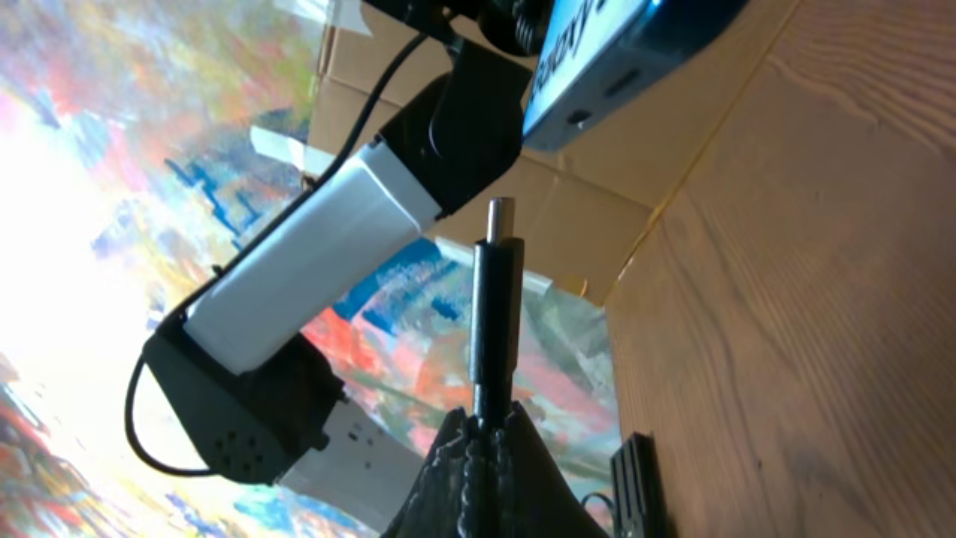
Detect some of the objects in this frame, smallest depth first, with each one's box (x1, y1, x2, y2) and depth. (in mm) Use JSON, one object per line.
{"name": "brown cardboard sheet", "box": [323, 0, 795, 208], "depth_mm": 769}
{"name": "brown cardboard sheet", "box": [309, 76, 650, 305], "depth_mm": 864}
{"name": "colorful abstract painting", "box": [0, 0, 620, 537], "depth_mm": 960}

